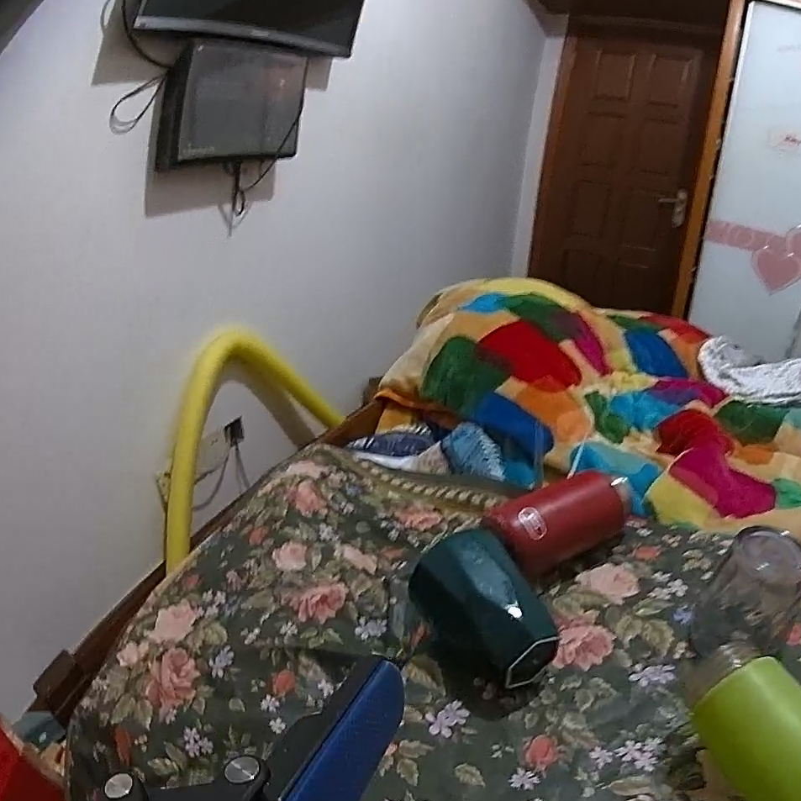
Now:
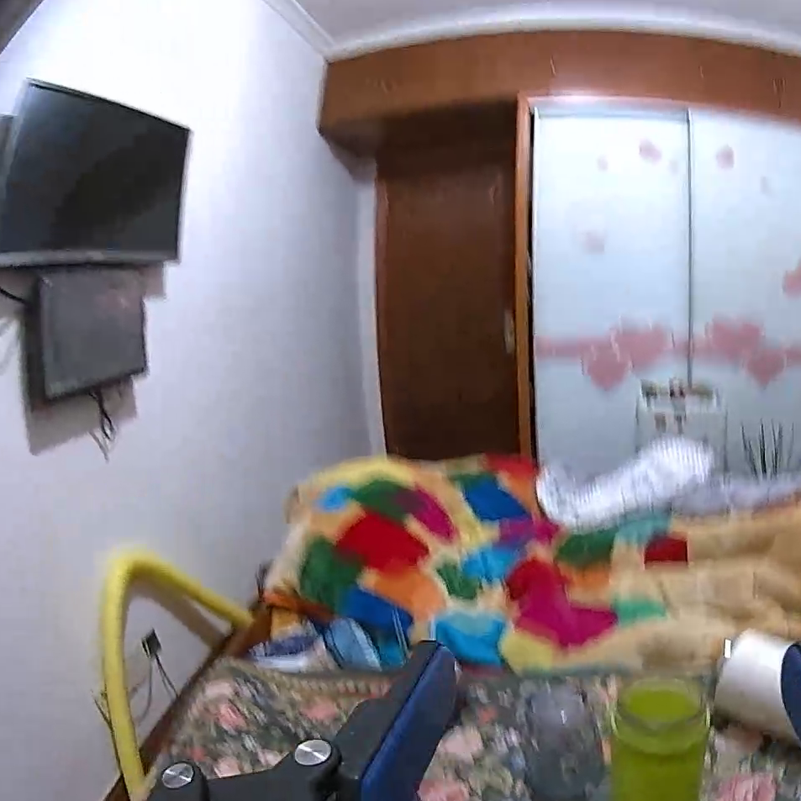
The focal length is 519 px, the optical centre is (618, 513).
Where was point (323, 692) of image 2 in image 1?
[427, 497]
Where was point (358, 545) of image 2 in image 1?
[504, 350]
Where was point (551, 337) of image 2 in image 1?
[726, 222]
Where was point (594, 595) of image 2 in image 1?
[754, 468]
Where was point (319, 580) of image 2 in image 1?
[450, 379]
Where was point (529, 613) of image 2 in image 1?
[687, 464]
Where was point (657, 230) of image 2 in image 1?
out of view
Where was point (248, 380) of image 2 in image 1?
[400, 192]
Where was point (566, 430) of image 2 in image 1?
[722, 316]
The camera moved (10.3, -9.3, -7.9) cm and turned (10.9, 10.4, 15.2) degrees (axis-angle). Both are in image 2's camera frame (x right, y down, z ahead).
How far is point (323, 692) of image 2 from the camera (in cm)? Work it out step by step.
Match in image 1: (427, 497)
Lens distortion: too large to triangulate
Depth by eye: about 63.4 cm
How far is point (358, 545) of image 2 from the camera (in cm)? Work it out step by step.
Match in image 1: (504, 350)
Lens distortion: too large to triangulate
Depth by eye: about 84.1 cm
